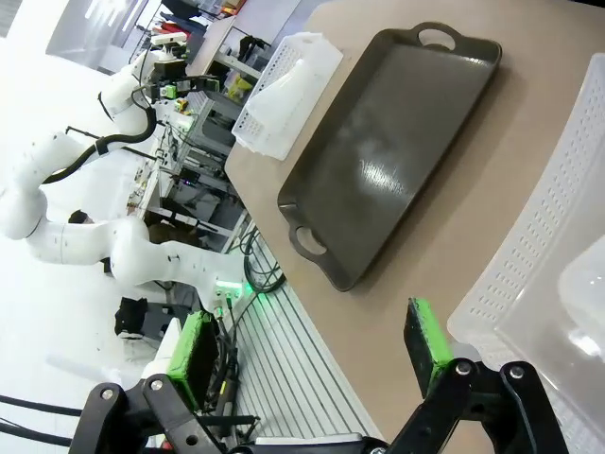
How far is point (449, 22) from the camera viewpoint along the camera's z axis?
444mm

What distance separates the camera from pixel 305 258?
0.568 metres

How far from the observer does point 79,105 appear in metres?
2.696

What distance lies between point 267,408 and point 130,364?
2.624 metres

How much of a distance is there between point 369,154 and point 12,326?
10.513 ft

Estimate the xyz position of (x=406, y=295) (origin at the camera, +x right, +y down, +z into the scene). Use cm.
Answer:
(12.2, 7.1, 38.8)

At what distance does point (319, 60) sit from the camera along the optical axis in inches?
25.47

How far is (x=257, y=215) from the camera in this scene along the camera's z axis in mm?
755

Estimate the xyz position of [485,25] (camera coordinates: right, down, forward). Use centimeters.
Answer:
(26.6, -30.6, 38.4)

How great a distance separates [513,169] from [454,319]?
182 millimetres

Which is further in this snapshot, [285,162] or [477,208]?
[285,162]

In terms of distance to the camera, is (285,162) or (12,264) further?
(12,264)

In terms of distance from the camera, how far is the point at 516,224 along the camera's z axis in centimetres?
23.7

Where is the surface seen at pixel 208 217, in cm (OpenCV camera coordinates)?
(-98.3, -18.4, 346.4)

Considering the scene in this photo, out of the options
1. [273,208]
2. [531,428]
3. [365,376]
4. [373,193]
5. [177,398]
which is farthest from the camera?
[273,208]

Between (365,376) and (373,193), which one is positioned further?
(373,193)

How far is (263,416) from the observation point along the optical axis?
30.14 inches

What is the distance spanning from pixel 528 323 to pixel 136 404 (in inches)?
12.49

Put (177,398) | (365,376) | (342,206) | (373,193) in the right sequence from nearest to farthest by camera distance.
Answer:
(177,398) < (365,376) < (373,193) < (342,206)

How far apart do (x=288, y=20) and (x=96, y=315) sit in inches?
156.23

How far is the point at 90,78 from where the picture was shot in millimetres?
2871

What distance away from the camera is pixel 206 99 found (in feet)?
7.183

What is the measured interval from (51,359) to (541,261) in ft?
10.684
